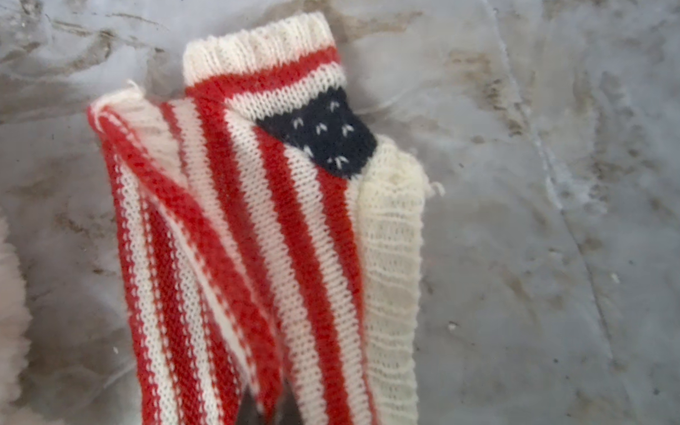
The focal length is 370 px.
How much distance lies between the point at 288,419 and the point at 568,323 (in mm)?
103

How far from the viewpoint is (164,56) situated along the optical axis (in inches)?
5.12

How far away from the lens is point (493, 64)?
140 mm

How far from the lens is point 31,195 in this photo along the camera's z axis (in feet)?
0.411

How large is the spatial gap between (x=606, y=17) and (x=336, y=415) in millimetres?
151

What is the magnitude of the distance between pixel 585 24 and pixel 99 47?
176 mm

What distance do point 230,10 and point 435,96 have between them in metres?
0.081

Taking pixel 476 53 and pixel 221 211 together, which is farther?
pixel 476 53

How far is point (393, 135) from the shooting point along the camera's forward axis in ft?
0.449

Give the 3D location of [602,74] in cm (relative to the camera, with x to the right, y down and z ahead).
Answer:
(8.6, -4.4, 14.3)

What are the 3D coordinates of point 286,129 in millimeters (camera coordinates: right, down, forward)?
(-17, -25, 115)

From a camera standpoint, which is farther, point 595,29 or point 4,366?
point 595,29

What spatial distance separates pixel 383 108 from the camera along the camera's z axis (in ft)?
0.449

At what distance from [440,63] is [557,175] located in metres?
0.052

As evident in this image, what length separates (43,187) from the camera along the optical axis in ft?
0.412

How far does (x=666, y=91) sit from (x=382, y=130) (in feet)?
0.301

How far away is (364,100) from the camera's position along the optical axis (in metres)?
0.136

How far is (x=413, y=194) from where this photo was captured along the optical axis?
0.396ft

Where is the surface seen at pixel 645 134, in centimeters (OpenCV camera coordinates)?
(9.8, -2.5, 14.4)

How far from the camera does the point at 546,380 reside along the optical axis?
0.140 m

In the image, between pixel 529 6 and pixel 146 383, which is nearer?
pixel 146 383
